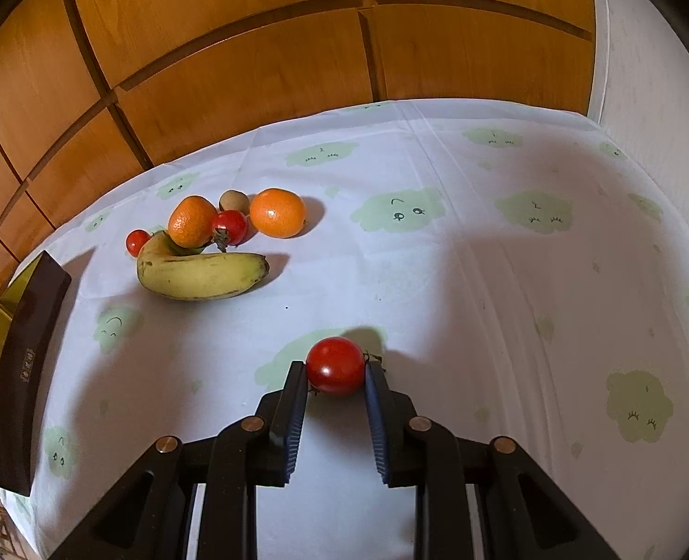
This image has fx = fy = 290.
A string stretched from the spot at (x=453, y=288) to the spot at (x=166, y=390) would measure 176 millimeters.
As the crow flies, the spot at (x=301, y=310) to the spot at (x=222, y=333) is 49 millimeters.
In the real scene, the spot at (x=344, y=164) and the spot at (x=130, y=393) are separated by 248 millimeters, point to point.
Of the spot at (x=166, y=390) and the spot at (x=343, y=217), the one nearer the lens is the spot at (x=166, y=390).
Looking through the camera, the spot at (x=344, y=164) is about 240 millimeters away.
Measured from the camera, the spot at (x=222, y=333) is 154 millimeters away.
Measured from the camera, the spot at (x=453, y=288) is 148 millimeters away.
